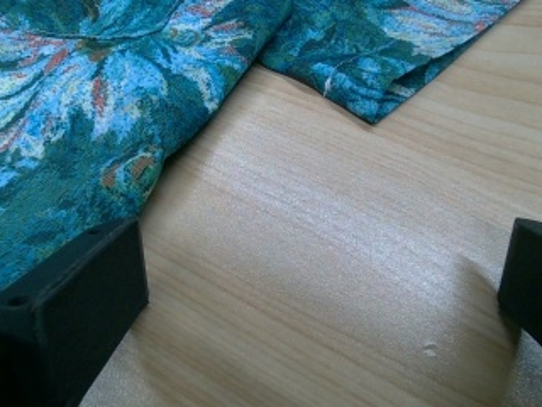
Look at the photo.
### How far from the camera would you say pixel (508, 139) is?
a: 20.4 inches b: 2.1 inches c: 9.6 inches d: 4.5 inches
d

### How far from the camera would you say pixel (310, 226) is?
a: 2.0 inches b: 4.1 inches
b

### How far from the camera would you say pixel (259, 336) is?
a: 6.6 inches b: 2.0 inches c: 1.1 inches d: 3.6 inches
d

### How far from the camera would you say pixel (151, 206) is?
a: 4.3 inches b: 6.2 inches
a

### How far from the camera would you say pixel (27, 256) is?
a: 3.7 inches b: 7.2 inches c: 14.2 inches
a

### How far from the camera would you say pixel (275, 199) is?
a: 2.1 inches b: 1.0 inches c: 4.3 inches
c

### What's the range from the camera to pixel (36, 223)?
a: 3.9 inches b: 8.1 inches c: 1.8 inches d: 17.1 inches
a

